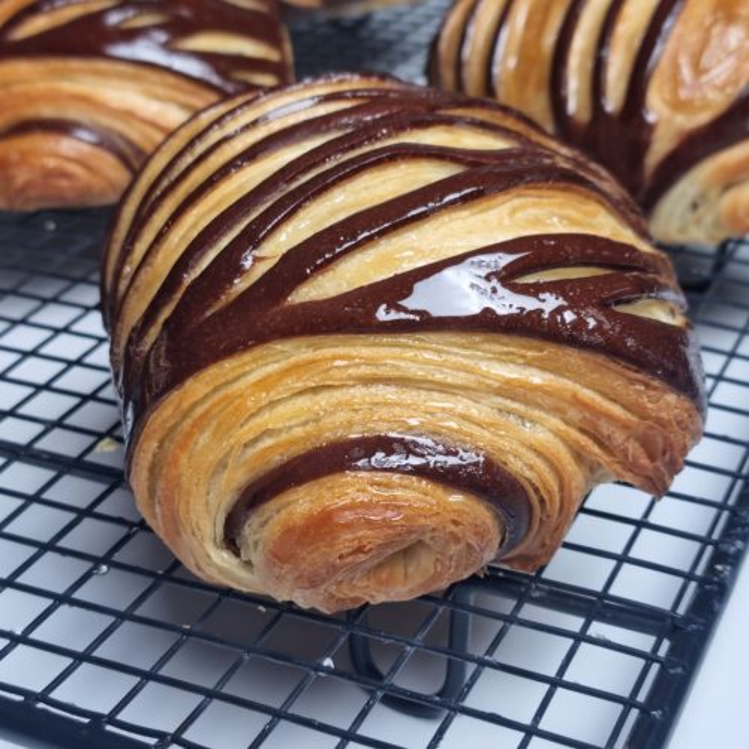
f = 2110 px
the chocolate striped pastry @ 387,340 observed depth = 350 mm.
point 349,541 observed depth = 344 mm.
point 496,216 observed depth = 367 mm.
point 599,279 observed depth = 362 mm.
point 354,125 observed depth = 388 mm.
